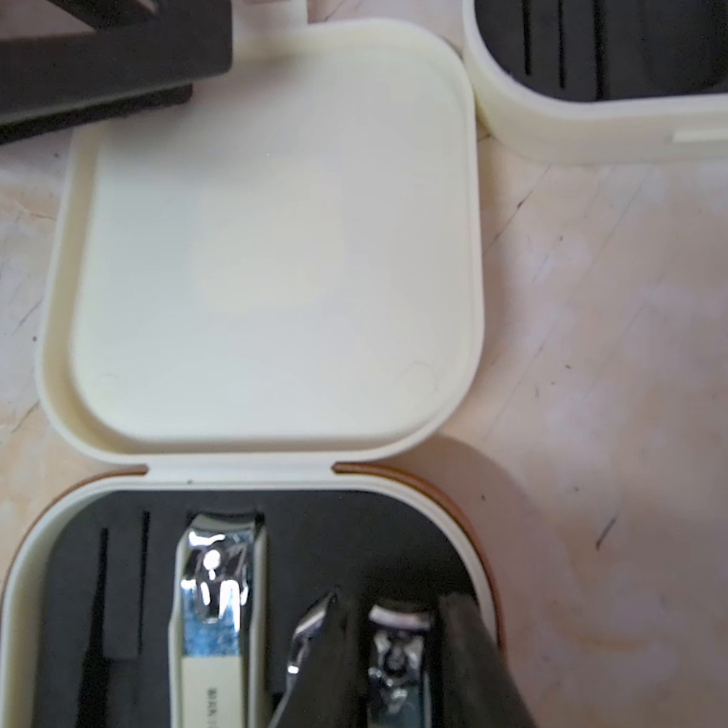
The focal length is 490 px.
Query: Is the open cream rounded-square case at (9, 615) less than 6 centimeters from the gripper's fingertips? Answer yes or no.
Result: No
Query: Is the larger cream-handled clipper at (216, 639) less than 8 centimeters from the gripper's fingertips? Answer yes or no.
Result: Yes
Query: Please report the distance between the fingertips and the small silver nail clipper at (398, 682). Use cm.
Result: 0.6 centimeters
